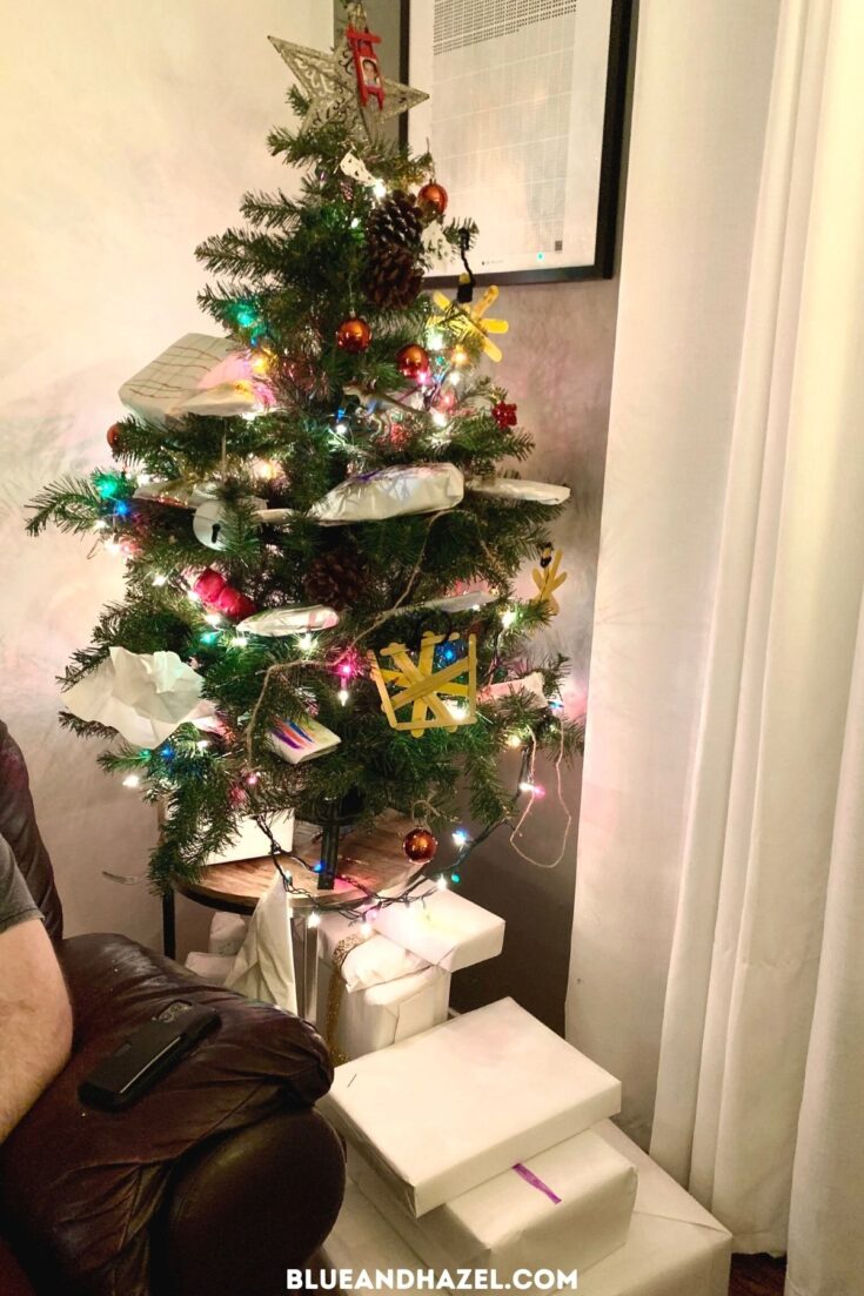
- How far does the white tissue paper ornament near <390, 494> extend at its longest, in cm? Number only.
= 16.3
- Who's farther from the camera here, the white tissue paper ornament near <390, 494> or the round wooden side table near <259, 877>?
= round wooden side table
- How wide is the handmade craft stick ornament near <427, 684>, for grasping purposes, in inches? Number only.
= 4.5
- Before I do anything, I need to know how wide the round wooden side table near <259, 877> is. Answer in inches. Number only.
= 13.2
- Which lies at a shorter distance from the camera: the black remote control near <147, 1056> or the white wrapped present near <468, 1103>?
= black remote control
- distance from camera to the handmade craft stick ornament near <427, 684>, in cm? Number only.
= 135.3
